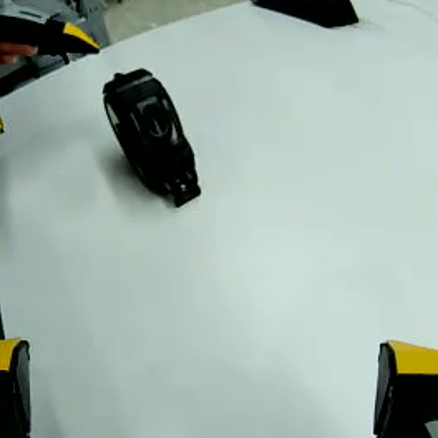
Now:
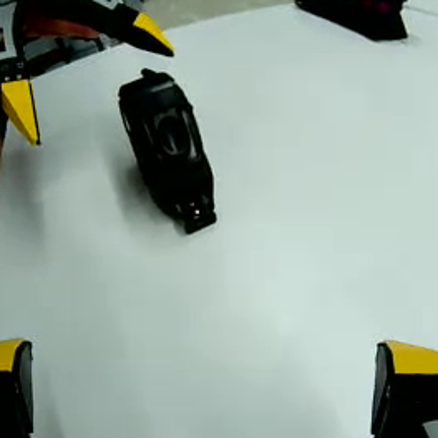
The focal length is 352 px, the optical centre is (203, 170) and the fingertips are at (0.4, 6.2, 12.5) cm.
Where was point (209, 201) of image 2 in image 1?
[192, 176]
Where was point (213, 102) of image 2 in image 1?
[185, 95]
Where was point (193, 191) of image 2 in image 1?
[177, 170]
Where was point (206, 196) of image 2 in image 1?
[190, 172]
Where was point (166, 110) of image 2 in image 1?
[148, 98]
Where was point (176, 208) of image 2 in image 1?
[164, 185]
